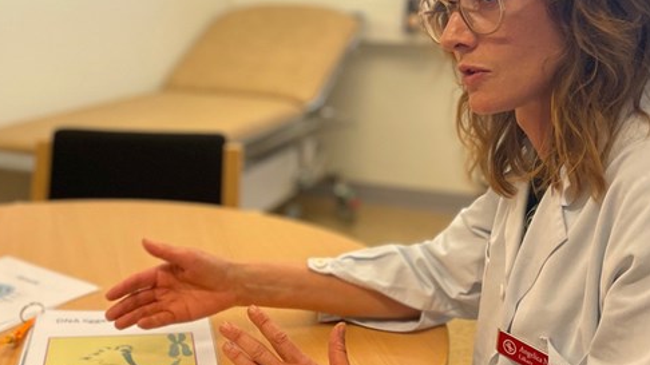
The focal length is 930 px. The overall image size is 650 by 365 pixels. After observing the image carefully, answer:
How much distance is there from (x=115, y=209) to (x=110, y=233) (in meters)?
0.17

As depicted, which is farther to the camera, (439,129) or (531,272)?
(439,129)

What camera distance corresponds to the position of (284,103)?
3.72 m

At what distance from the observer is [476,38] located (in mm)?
1124

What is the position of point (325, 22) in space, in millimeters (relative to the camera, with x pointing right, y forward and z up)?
(3, 4097, 708)

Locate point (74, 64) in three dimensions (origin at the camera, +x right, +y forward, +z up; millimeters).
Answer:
(-931, 3432, 437)

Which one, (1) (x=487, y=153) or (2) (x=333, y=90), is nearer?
(1) (x=487, y=153)

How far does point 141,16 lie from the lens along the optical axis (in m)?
3.83

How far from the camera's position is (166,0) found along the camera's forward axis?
4.00m

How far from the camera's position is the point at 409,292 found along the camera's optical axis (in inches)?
53.6

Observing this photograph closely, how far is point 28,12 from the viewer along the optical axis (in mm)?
3164

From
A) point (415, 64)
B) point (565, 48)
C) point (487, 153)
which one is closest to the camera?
point (565, 48)

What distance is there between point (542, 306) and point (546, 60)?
288mm

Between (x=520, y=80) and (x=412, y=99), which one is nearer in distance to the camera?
(x=520, y=80)

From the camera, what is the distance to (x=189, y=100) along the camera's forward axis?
3.70 m

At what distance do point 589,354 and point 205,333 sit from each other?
547mm

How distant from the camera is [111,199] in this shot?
221cm

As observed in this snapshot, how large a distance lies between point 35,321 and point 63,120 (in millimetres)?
1966

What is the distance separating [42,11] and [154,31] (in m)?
0.77

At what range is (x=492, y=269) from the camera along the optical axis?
1259 millimetres

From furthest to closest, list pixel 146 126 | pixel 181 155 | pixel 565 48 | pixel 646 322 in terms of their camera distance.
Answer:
pixel 146 126 > pixel 181 155 > pixel 565 48 > pixel 646 322

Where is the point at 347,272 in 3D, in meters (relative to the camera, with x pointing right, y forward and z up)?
(0.03, 1.38, -0.13)

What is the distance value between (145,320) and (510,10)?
0.64 meters
